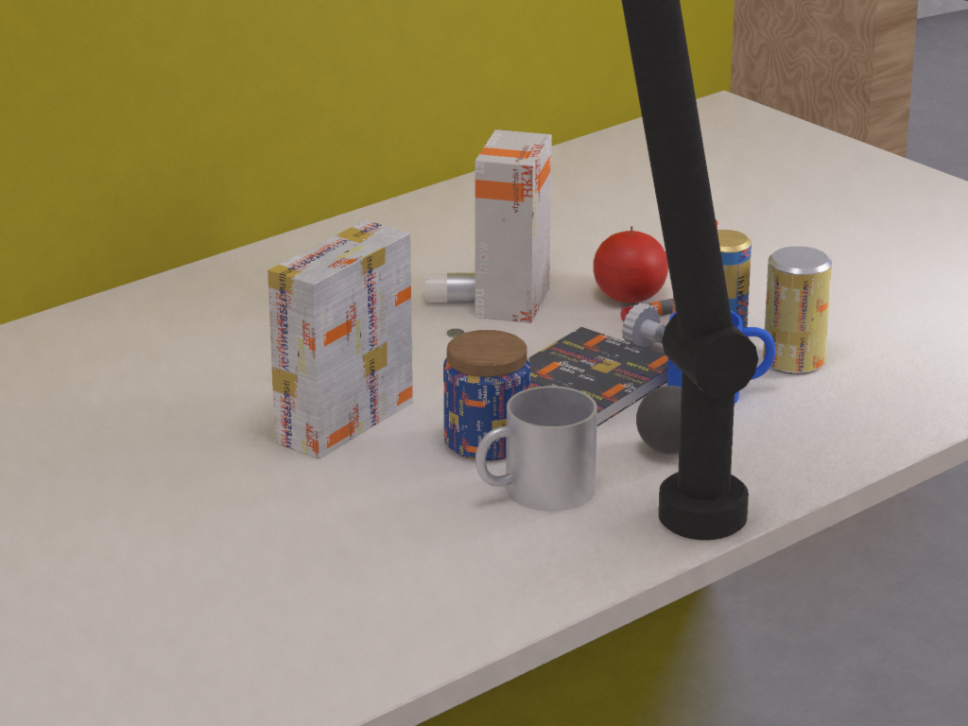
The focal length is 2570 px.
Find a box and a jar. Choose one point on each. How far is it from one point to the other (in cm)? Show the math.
Box: pixel (340, 337), depth ~ 251.0 cm
Jar: pixel (481, 388), depth ~ 249.1 cm
Offset in the image plane ~ 14.6 cm
Depth offset = 251.0 - 249.1 = 1.9 cm
Total distance = sqrt(offset in the image plane**2 + depth offset**2) = sqrt(14.6**2 + 1.9**2) = 14.7 cm
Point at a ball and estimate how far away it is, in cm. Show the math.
Location: (661, 419)
Opposite edges: (657, 451), (659, 387)
Apparent size = sqrt((659 - 657)**2 + (451 - 387)**2) = 64 px
Real size ~ 6.2 cm
Depth = focal length * real size / apparent size = 2570 * 6.2 / 64 = 249.0 cm
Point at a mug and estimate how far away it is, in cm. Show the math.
Location: (546, 449)
Opposite edges: (534, 508), (537, 386)
Apparent size = sqrt((537 - 534)**2 + (508 - 386)**2) = 122 px
Real size ~ 12.1 cm
Depth = focal length * real size / apparent size = 2570 * 12.1 / 122 = 254.9 cm
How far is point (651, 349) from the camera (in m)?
2.756
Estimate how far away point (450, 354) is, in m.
2.504
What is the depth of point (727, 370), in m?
2.322
